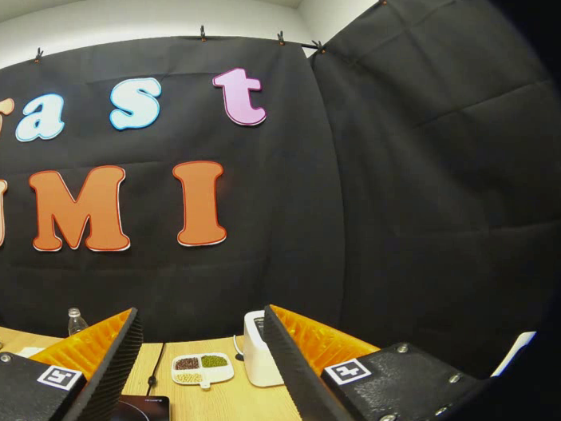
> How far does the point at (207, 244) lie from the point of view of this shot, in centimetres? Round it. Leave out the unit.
81
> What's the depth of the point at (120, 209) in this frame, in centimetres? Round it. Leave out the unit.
70
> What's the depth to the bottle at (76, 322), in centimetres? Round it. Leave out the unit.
43
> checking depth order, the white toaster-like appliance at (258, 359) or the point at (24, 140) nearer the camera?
white toaster-like appliance at (258, 359)
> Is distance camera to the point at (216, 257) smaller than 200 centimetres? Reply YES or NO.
YES
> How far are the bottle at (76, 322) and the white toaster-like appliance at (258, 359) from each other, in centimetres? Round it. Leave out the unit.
46
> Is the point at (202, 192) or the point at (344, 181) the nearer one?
point at (202, 192)
